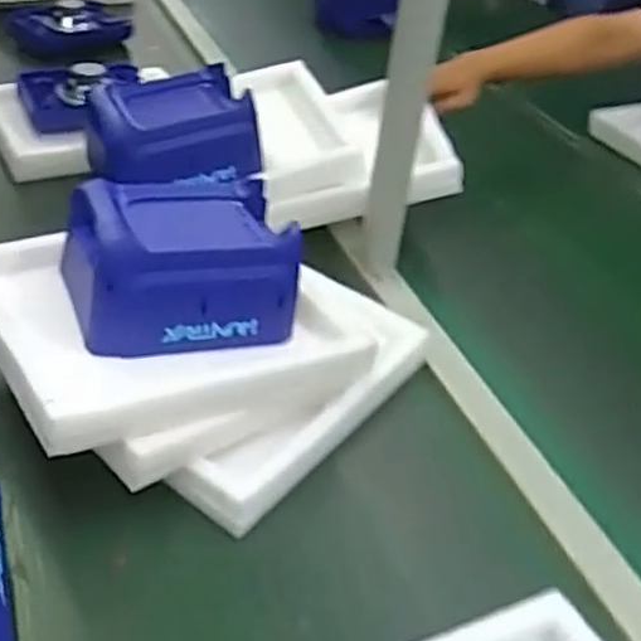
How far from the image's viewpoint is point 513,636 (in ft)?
2.463

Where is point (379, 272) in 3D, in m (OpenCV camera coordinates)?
(0.073, -0.067, 1.187)

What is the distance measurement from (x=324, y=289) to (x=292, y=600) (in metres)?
0.345

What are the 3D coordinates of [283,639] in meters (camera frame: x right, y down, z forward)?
(-0.037, 0.273, 0.767)

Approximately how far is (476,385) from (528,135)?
66.3 cm

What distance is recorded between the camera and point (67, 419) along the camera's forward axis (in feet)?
2.312

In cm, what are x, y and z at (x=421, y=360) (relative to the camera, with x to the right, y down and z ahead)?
(11.1, 4.5, 104.5)

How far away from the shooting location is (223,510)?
2.613 feet

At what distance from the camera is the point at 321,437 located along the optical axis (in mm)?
893

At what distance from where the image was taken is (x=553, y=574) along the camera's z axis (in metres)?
0.792

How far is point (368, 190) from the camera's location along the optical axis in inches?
46.61

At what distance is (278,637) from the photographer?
2.522 ft

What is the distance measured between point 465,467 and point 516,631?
19.7cm

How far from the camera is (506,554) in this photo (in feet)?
2.683

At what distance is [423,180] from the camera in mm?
1183
